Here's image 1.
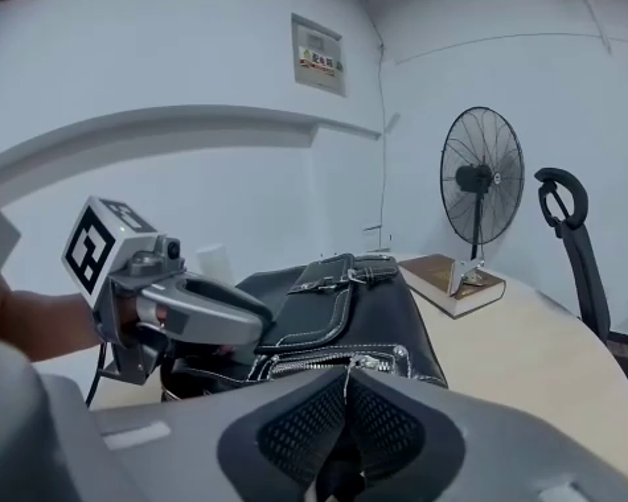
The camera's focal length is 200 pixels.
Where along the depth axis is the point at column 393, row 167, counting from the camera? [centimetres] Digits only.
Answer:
149.5
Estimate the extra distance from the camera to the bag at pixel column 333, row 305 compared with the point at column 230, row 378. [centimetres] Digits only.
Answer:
4.7
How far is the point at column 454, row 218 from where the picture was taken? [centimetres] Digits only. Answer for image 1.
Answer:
105.9
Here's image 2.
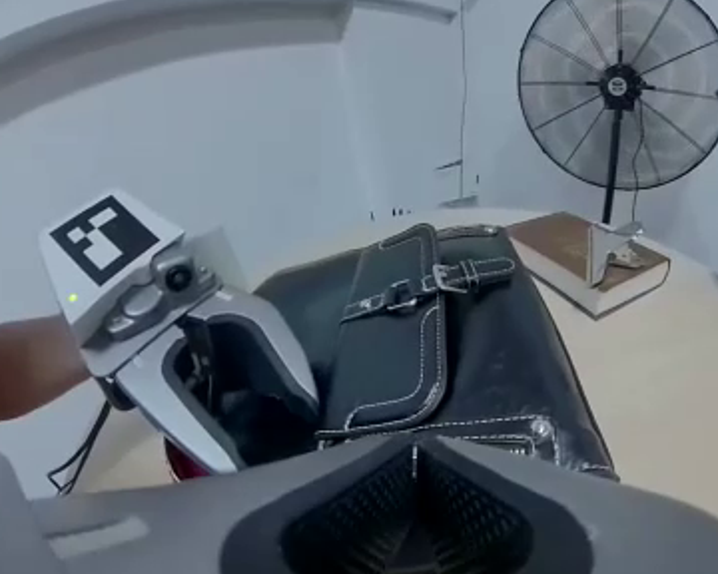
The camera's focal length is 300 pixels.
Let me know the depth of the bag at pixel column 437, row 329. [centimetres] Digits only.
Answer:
17.1
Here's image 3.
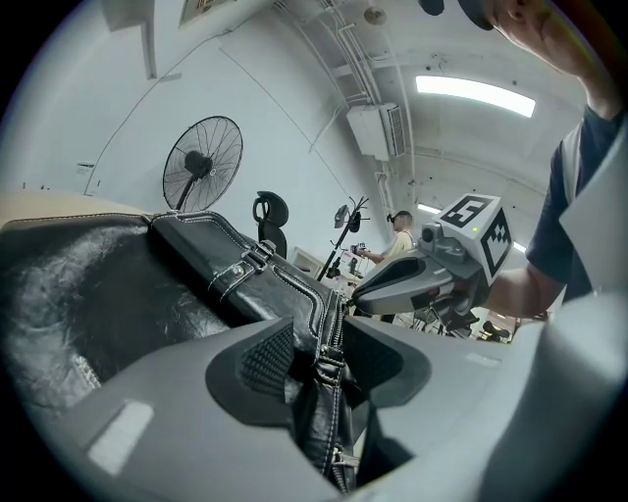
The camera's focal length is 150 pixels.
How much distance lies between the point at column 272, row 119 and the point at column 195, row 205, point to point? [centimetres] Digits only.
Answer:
125.0
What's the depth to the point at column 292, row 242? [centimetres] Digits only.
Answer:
230.4
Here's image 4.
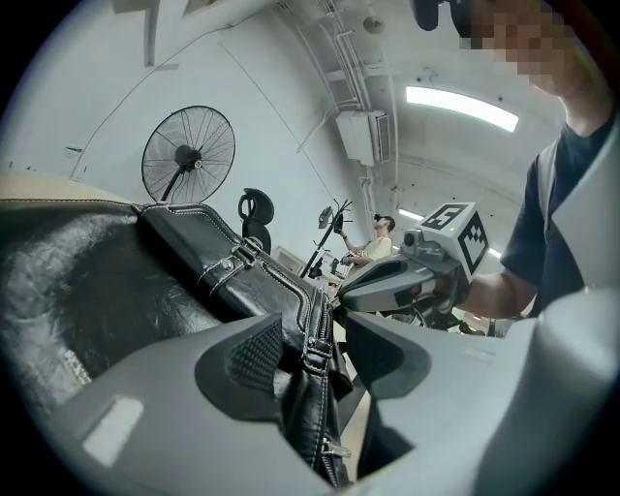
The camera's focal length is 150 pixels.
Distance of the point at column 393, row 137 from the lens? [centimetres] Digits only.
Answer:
191.1
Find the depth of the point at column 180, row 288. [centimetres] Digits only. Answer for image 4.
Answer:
8.4
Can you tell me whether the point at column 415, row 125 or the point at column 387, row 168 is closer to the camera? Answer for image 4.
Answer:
point at column 415, row 125
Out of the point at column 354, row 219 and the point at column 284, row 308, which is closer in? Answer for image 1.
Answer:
point at column 284, row 308
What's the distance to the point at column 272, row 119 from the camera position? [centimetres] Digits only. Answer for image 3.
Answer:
131.2
